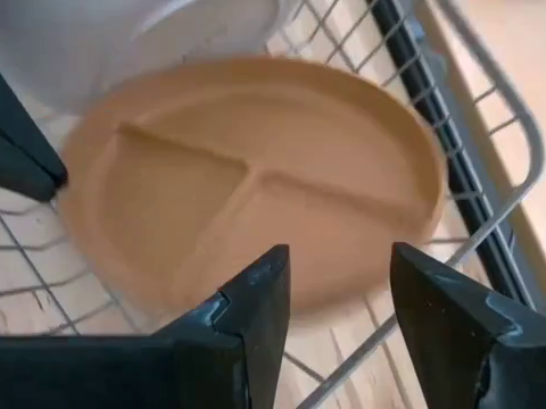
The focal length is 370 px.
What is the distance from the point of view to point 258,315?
0.067 meters

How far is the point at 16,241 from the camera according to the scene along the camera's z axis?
0.878 ft

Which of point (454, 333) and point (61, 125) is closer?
point (454, 333)

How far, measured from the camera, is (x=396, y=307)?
9.7 cm

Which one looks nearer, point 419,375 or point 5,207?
point 419,375

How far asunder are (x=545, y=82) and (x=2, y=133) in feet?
2.005

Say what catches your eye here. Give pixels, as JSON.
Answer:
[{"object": "tan plate", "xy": [259, 194]}]

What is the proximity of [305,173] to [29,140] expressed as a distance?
115 mm

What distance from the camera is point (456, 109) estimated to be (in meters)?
0.424

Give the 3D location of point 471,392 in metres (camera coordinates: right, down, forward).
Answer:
(0.035, 0.033, 0.062)

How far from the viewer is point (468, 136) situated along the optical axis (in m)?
0.418

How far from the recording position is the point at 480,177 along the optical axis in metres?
0.404

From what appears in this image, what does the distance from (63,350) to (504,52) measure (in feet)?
1.941

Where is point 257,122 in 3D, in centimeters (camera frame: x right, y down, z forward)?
(-0.8, -4.6, 20.5)

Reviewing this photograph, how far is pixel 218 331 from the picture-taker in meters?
0.060

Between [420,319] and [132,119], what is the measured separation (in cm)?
17.7

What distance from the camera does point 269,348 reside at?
7.6 centimetres
